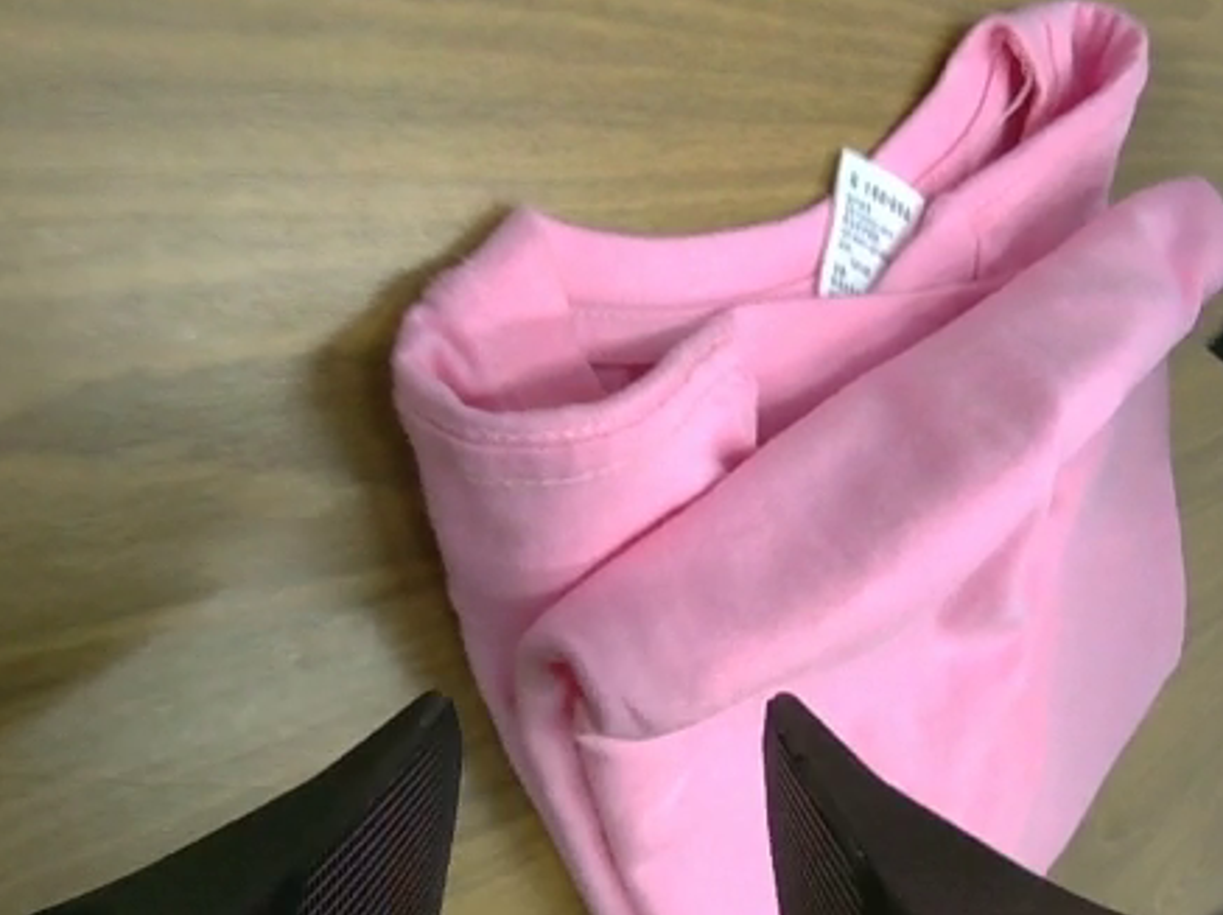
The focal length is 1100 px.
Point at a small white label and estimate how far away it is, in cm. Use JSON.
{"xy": [877, 211], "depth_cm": 25.0}
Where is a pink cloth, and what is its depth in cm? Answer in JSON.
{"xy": [720, 491], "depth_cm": 19.7}
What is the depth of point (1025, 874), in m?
0.086
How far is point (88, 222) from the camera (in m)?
0.144
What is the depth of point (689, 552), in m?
0.186
